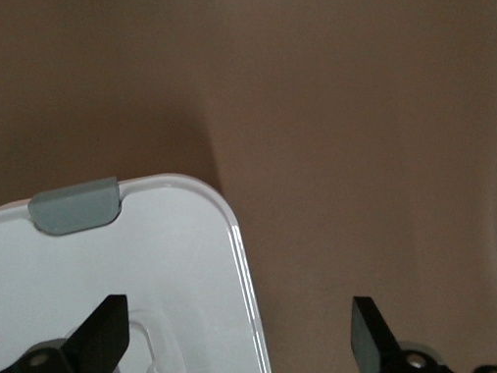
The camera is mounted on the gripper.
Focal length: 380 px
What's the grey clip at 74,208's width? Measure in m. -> 0.034
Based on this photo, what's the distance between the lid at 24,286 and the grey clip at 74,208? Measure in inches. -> 3.1
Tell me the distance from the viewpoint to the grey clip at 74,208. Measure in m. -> 0.289
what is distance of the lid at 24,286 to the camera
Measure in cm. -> 30.0
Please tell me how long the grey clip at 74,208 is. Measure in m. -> 0.070
